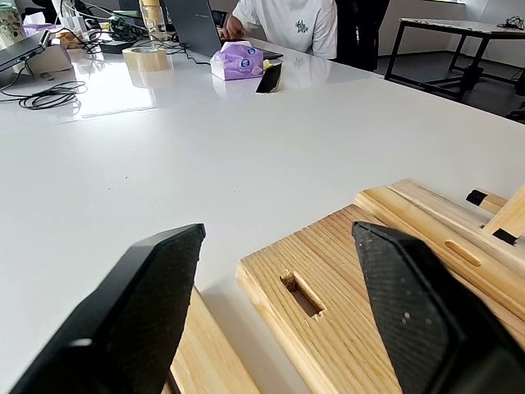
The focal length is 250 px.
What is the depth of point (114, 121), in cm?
44.7
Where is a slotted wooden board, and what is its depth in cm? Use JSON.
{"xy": [334, 346], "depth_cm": 15.0}
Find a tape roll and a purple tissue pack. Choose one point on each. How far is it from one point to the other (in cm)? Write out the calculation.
Tape roll: at (144, 59), depth ≈ 67.5 cm
Purple tissue pack: at (239, 61), depth ≈ 63.5 cm
Difference across the image ≈ 26.4 cm
Depth difference = 67.5 − 63.5 = 4.0 cm
Straight-line distance = √(difference across the image² + depth difference²) = √(26.4² + 4.0²) = 26.7 cm
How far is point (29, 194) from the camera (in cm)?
28.9
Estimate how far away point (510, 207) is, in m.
0.217
